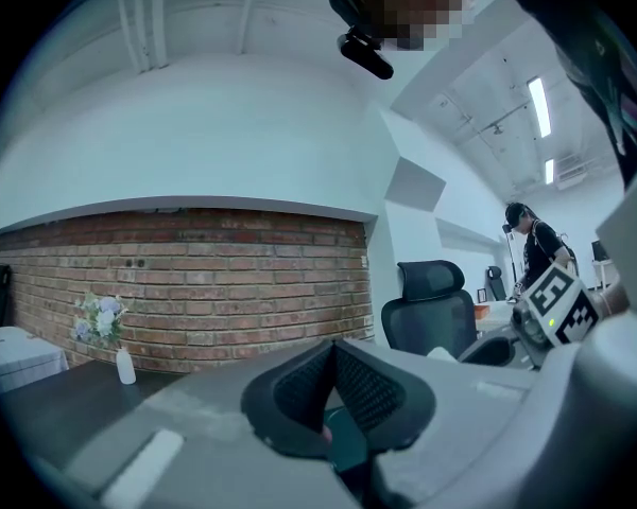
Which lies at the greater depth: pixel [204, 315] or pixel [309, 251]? pixel [309, 251]
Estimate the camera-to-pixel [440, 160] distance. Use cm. around 124.9 centimetres
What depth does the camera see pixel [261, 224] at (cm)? around 68.2 centimetres
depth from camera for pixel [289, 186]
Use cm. around 61.6 centimetres
